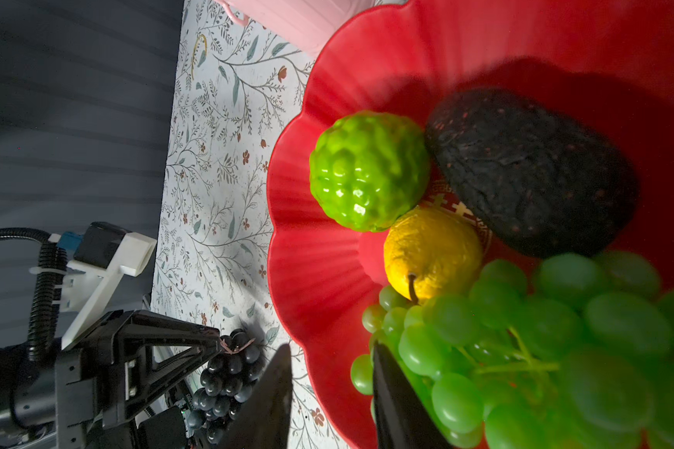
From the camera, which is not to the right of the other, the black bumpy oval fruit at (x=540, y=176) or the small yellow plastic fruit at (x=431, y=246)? the small yellow plastic fruit
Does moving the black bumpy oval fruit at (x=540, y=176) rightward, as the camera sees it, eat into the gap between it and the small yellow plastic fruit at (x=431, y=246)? no
